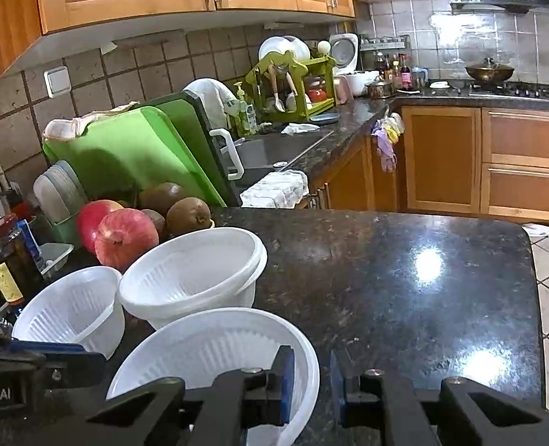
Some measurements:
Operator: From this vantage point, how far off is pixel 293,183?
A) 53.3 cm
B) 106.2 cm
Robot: B
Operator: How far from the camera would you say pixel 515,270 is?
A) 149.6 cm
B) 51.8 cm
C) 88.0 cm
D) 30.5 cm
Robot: D
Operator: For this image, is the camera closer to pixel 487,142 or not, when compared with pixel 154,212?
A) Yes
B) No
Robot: B
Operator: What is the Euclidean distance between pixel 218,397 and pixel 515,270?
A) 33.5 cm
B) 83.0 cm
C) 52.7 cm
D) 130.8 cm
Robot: A
